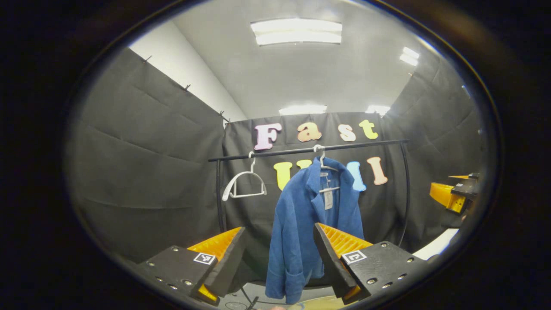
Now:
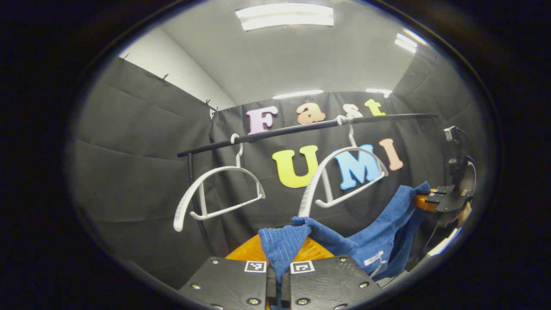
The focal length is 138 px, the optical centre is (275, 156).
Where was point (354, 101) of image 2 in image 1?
[349, 121]
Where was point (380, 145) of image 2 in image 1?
[368, 162]
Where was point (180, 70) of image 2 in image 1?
[199, 79]
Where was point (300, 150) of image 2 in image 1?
[297, 162]
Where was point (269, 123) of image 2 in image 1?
[273, 138]
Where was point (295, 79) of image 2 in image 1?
[301, 95]
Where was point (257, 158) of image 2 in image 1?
[262, 167]
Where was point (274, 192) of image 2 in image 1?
[272, 195]
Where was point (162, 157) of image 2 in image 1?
[183, 159]
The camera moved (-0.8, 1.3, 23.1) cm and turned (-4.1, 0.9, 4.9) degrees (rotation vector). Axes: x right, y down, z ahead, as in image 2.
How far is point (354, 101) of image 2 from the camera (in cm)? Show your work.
In image 1: (349, 121)
Lens distortion: too large to triangulate
Depth ≈ 100.8 cm
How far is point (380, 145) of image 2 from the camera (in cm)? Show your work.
In image 1: (368, 162)
Lens distortion: too large to triangulate
Depth ≈ 79.1 cm
